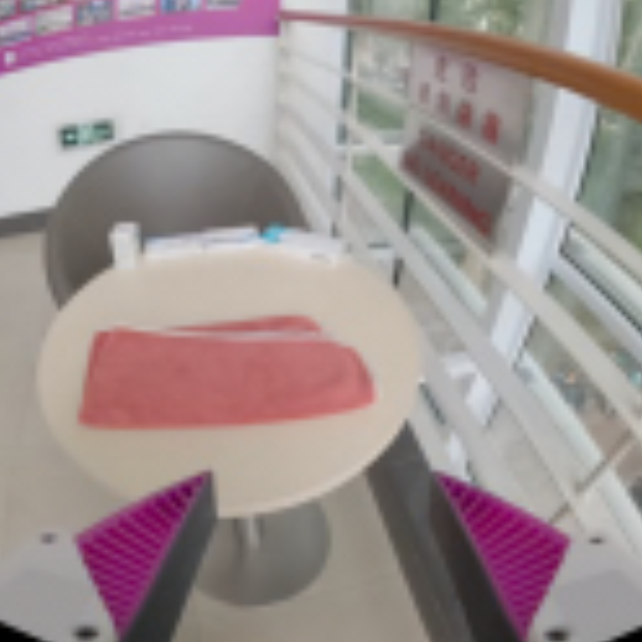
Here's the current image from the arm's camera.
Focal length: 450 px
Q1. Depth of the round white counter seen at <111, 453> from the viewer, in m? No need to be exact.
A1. 0.50m

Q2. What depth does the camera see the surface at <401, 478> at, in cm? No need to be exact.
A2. 118cm

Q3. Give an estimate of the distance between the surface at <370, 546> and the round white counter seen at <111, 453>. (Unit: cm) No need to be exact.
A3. 93cm

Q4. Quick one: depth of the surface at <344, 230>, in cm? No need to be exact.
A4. 153cm

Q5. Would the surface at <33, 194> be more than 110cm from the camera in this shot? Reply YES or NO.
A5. YES

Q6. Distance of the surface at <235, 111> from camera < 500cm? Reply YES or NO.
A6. YES

